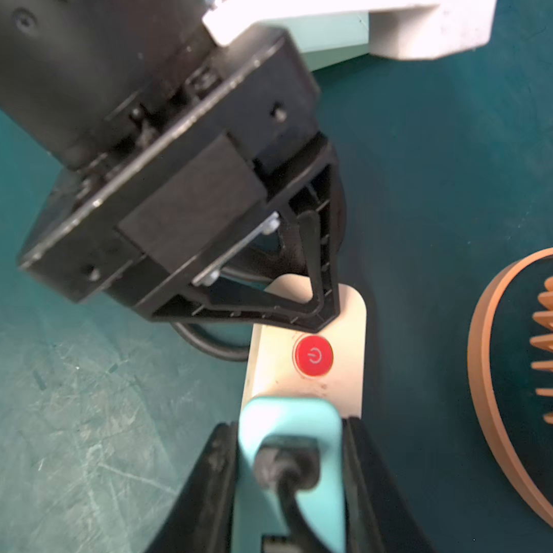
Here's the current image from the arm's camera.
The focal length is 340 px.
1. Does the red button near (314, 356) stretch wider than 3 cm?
No
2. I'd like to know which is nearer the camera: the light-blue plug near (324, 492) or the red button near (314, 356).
The light-blue plug is nearer.
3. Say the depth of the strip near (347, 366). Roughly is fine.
That's 14 cm.
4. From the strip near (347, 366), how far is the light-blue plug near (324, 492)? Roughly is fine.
Somewhere around 7 cm.
